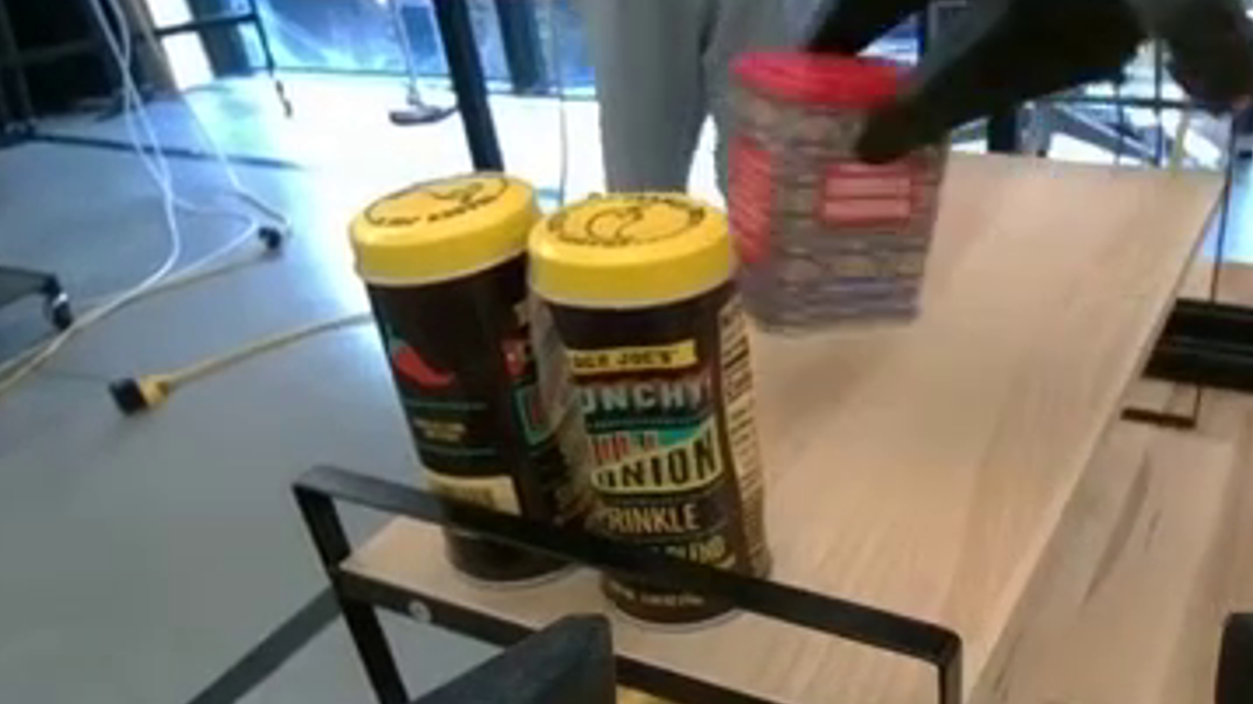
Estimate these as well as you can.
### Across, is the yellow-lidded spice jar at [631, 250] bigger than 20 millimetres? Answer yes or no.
yes

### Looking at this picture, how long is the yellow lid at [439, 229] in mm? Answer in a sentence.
Taking its longest dimension, the yellow lid at [439, 229] measures about 45 millimetres.

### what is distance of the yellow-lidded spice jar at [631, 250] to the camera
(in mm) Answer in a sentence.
The distance from the camera to the yellow-lidded spice jar at [631, 250] is 258 millimetres.

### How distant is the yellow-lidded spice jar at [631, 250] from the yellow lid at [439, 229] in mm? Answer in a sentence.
Going straight from the yellow lid at [439, 229] to the yellow-lidded spice jar at [631, 250] covers 53 millimetres.

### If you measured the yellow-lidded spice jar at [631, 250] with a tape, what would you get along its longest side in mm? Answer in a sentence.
At its longest, the yellow-lidded spice jar at [631, 250] measures roughly 93 millimetres.

